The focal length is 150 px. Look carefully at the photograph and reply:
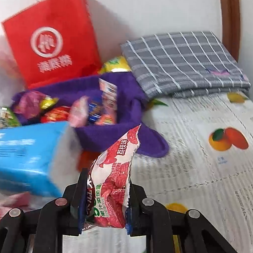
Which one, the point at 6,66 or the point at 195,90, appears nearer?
the point at 195,90

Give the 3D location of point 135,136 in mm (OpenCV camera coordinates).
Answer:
(5, 6, 91)

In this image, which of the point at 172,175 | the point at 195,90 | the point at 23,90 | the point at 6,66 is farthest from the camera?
the point at 23,90

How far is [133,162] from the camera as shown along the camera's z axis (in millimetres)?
201

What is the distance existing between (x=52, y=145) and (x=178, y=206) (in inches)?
6.23

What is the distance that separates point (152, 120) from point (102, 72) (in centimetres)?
20.9

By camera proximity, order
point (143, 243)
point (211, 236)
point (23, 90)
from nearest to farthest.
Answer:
1. point (211, 236)
2. point (143, 243)
3. point (23, 90)

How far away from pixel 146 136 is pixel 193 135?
3.25 inches

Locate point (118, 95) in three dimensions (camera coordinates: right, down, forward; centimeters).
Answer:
(-1.7, -6.7, 33.1)

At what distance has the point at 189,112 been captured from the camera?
27.2cm

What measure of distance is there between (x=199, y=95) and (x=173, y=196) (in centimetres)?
23.7

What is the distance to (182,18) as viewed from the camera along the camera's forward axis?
1.250 ft

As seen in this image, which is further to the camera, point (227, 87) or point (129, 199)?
point (227, 87)

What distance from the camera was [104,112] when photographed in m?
0.25

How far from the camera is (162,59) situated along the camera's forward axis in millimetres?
363

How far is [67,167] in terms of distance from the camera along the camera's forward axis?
0.17 metres

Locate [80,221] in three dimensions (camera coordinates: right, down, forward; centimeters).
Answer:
(-2.2, 4.8, 6.3)

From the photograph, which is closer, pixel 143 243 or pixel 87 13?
pixel 143 243

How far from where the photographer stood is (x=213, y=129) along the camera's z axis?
0.23 m

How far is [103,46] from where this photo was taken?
429 millimetres

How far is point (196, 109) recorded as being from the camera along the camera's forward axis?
27.8cm

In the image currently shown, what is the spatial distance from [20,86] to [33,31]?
0.612 feet

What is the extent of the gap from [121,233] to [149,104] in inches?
9.09
